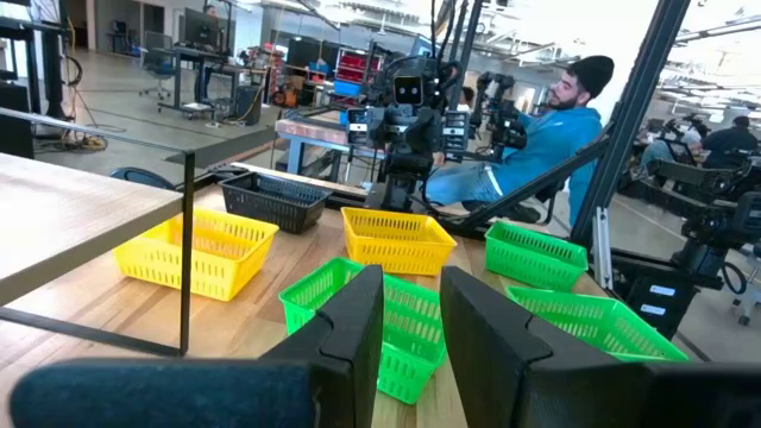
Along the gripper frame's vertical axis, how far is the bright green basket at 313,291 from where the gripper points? It's 0.151 meters down.
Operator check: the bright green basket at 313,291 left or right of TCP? Hmm, left.
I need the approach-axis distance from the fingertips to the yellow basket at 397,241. Looks like 0.387 meters.
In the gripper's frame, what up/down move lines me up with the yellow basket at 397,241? It's 0.156 meters down.
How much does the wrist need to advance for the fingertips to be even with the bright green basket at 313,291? Around 0.249 meters forward.
